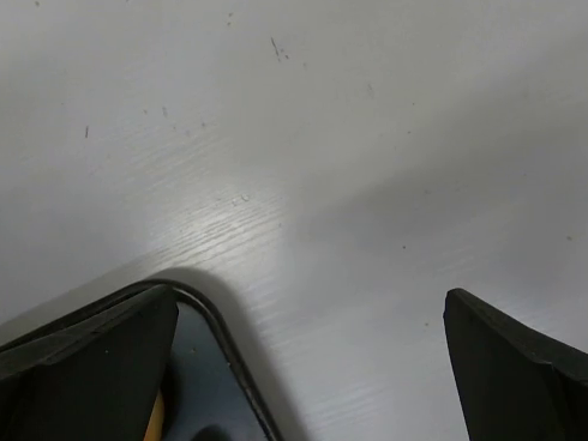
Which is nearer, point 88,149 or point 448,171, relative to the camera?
point 448,171

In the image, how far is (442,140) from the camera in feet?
0.824

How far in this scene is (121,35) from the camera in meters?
0.267

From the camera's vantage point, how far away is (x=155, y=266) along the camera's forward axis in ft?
0.900

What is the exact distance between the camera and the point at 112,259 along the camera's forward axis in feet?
0.908

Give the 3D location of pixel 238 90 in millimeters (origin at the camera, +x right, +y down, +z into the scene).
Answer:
(-30, -71, 262)

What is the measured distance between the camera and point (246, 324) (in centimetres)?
27.1

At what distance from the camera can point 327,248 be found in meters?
0.263

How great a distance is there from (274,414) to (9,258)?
180mm

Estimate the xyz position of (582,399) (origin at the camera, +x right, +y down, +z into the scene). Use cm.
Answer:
(4.1, 2.5, 6.3)

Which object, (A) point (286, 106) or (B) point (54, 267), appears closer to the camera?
(A) point (286, 106)

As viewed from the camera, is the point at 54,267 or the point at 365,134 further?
the point at 54,267

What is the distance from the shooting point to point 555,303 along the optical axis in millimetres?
251

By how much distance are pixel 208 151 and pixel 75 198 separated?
8.2 centimetres

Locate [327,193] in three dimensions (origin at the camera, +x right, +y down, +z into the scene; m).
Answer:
(0.019, -0.015, 0.260)

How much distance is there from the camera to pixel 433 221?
0.255 meters

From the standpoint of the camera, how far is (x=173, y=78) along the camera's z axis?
26.5 cm

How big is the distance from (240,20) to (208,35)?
0.019m

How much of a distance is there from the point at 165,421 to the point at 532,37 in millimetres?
298

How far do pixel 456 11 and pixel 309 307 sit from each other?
179mm

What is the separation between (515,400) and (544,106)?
0.206 m
